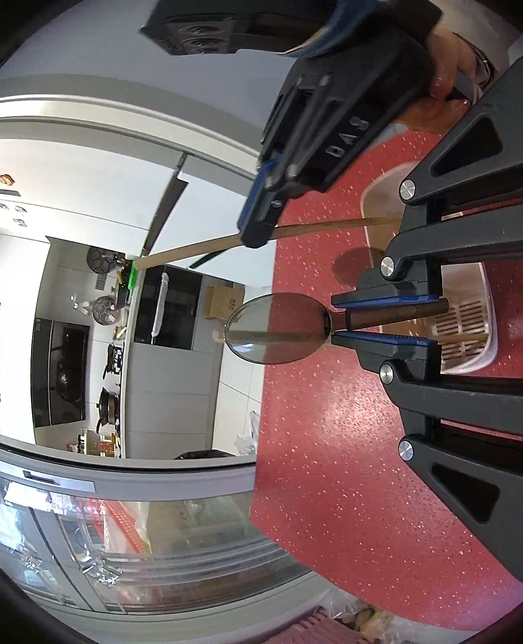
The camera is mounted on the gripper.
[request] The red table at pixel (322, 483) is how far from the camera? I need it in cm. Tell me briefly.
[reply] It's about 32.1 cm away.
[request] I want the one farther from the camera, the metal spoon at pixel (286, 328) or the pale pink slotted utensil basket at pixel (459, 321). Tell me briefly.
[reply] That's the pale pink slotted utensil basket.
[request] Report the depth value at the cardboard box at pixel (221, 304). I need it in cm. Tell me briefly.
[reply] Its depth is about 175.1 cm.
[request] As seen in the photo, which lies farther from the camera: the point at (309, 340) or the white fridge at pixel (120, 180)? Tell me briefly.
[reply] My answer is the white fridge at pixel (120, 180).
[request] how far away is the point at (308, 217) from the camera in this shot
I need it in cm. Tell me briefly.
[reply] 46.6 cm from the camera.
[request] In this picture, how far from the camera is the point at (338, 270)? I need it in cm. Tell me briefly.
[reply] The depth is 38.0 cm.
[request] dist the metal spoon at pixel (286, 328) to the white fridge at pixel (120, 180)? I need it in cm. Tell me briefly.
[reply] I'd say 66.4 cm.
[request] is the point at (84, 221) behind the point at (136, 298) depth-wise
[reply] no
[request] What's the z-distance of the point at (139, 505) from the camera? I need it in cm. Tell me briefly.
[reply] Roughly 42.5 cm from the viewpoint.
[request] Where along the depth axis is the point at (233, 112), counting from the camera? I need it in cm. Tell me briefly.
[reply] Maybe 36.2 cm.
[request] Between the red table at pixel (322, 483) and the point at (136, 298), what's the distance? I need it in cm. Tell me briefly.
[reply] About 167.8 cm apart.
